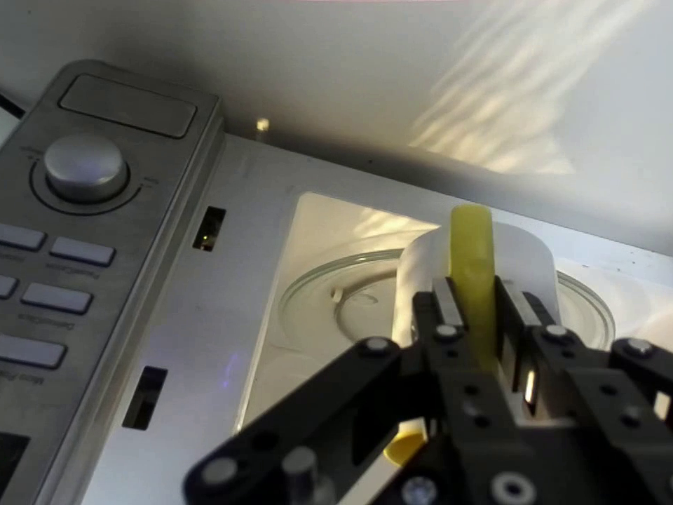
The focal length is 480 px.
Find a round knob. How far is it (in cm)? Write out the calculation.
Location: (85, 168)
Endpoints: (77, 132), (94, 203)
Apparent span = sqrt((94 - 77)^2 + (203 - 132)^2) = 73 px
Physical span ≈ 3.3 cm
Depth = focal length * physical span / apparent span = 480 * 3.3 / 73 = 21.7 cm
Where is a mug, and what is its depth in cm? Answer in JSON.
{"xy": [526, 259], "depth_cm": 19.2}
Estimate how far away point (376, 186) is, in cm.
29.8
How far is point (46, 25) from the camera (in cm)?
25.3
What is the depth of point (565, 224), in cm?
34.3
